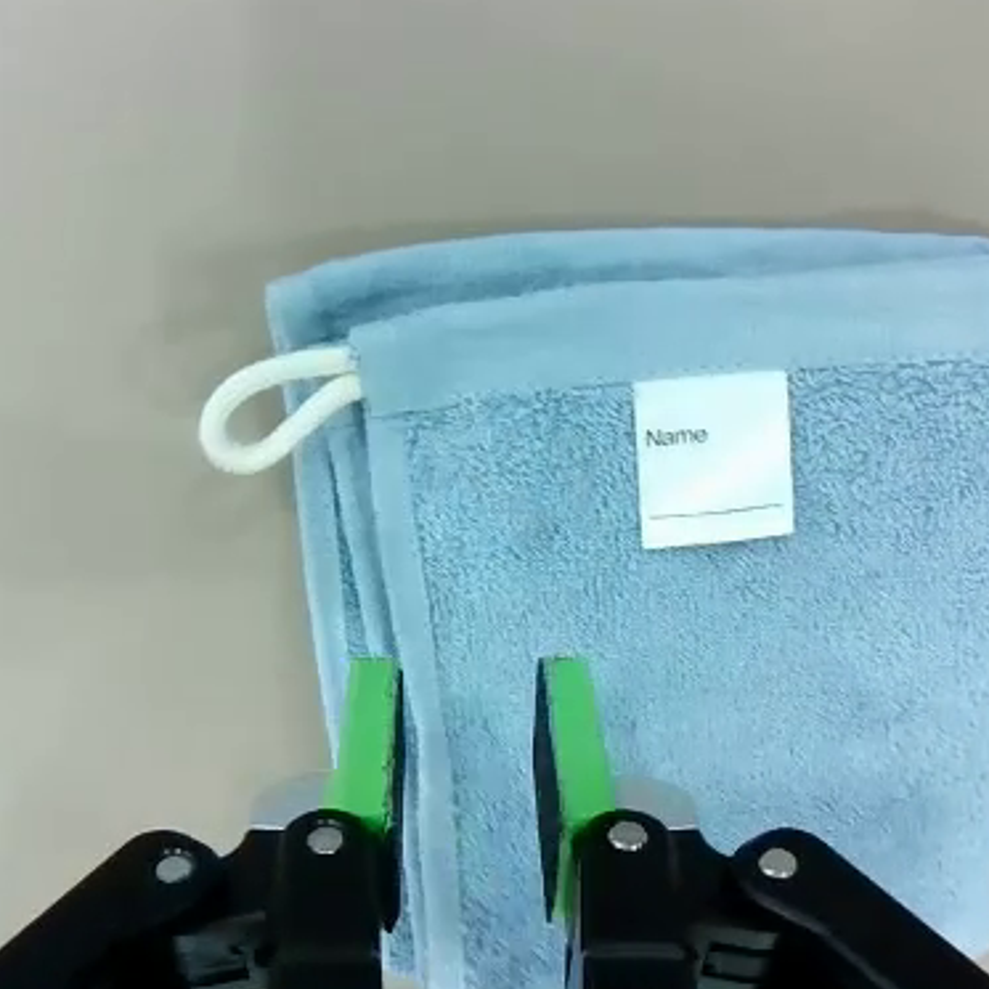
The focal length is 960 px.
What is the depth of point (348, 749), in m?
0.118
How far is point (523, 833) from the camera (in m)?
0.188
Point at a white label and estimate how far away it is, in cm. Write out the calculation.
Location: (711, 457)
Endpoints: (638, 464), (792, 454)
Apparent size = √((792 - 638)² + (464 - 454)²) = 154 px
Real size ≈ 3.1 cm
Distance from the camera = focal length · real size / apparent size = 960 · 3.1 / 154 = 19.3 cm
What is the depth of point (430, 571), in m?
0.191
